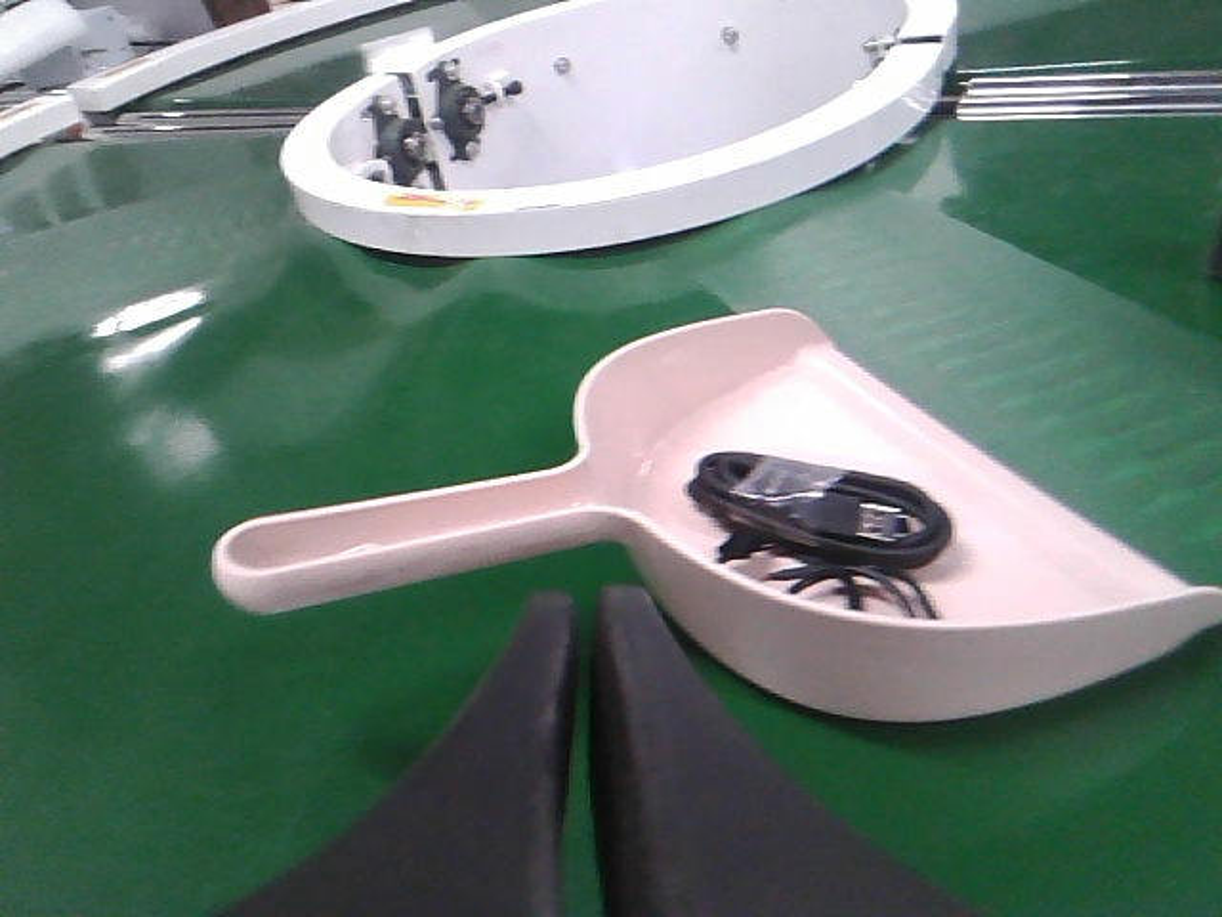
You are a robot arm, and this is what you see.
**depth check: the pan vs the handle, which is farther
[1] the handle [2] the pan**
2

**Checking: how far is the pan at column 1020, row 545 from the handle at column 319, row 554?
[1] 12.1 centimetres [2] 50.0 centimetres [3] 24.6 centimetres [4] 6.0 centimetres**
3

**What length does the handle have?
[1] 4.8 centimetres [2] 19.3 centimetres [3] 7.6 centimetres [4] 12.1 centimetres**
4

